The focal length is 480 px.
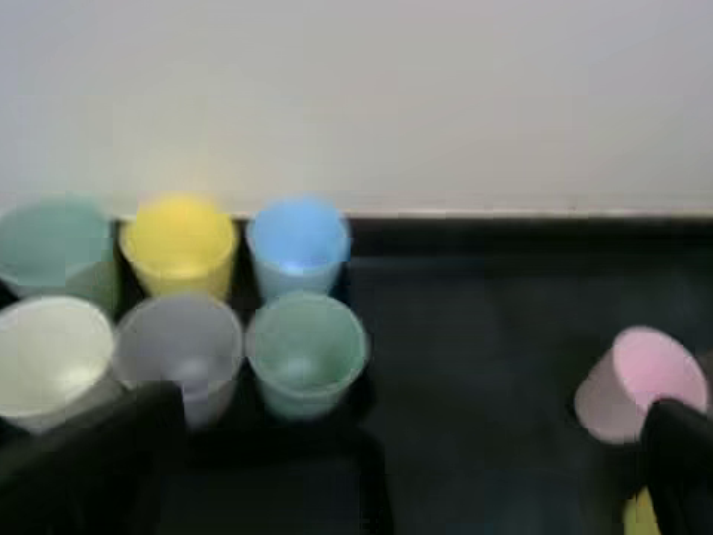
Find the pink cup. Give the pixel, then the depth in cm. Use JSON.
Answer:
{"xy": [637, 390], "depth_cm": 37.2}

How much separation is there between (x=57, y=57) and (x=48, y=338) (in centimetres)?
17.2

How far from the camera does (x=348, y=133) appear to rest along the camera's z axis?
0.377 meters

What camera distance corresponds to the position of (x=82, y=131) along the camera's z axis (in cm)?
34.2

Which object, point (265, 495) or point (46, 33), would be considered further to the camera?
point (265, 495)

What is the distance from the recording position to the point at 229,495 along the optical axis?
33.9 cm

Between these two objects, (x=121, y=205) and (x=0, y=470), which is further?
(x=121, y=205)

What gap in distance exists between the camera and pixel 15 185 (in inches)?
14.55

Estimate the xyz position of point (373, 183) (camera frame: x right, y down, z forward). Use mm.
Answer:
(16, -73, 423)

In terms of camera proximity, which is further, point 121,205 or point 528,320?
point 528,320

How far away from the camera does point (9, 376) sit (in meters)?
0.294

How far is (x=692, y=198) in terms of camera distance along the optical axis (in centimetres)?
51.0

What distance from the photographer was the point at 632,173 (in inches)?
18.04

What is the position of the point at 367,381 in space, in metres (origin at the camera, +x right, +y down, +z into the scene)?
(0.011, 0.097, 0.409)

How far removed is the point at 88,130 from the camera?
342mm

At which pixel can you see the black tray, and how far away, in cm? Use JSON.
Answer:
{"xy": [293, 474], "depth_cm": 35.3}

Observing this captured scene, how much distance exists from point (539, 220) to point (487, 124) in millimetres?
152

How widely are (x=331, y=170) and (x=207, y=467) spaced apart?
0.245m

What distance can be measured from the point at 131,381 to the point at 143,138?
6.72 inches
